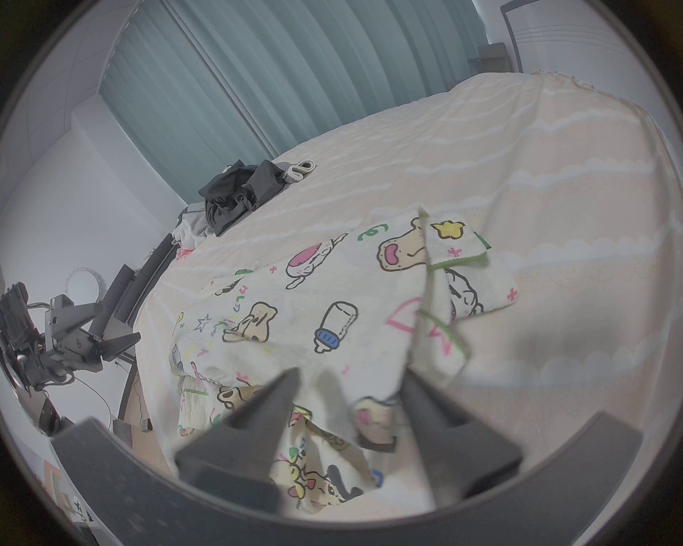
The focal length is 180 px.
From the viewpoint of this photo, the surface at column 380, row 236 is 12.0 cm away.
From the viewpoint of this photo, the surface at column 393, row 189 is 21.9 cm away.
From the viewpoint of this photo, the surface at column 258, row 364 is 10.3 cm away.
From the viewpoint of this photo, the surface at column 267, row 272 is 15.8 cm away.
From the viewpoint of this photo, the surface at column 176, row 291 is 46.1 cm away.
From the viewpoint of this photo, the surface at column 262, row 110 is 104.8 cm away.
